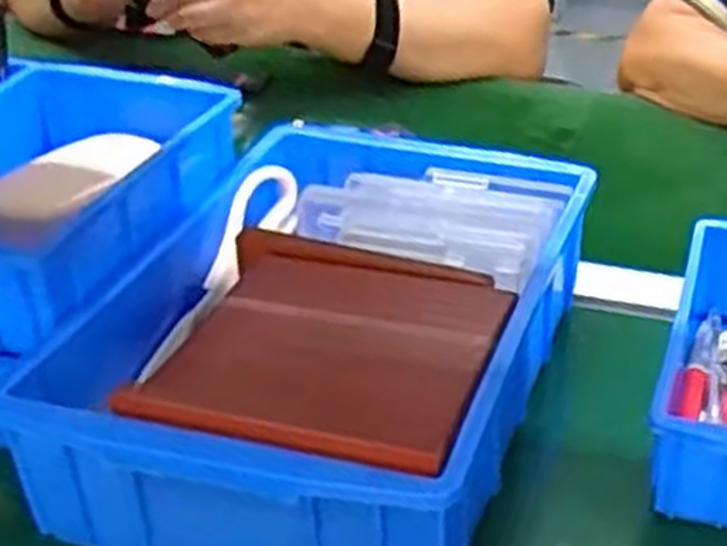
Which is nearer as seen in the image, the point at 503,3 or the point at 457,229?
the point at 457,229

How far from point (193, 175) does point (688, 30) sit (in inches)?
19.30

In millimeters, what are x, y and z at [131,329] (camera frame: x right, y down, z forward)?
(-115, 29, 563)

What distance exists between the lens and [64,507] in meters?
0.49

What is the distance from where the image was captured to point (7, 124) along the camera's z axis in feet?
2.18

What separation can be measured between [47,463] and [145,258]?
13.2 cm

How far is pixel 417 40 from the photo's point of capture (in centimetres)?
96.0

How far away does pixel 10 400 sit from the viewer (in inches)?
18.61

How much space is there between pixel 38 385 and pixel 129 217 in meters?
0.11

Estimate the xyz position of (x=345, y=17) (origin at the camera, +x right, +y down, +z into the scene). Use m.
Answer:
(-0.014, -0.217, 0.928)

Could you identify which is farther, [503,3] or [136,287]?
[503,3]

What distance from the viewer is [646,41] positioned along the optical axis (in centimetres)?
93.3

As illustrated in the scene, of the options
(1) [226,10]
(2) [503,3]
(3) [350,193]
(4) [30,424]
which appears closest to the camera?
(4) [30,424]

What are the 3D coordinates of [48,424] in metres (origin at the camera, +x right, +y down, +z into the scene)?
(-0.130, 0.064, 0.477)

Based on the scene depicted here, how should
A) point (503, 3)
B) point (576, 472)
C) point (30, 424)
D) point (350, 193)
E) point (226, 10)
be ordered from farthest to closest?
point (503, 3), point (226, 10), point (350, 193), point (576, 472), point (30, 424)

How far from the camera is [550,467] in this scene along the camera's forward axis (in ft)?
1.77

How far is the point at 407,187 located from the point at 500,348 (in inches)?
6.93

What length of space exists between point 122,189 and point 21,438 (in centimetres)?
14.0

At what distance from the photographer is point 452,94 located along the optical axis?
3.257 ft

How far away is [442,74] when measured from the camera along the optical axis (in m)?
0.98

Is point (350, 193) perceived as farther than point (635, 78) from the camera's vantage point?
No

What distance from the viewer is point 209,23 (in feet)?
2.93

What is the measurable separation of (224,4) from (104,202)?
37.9 centimetres
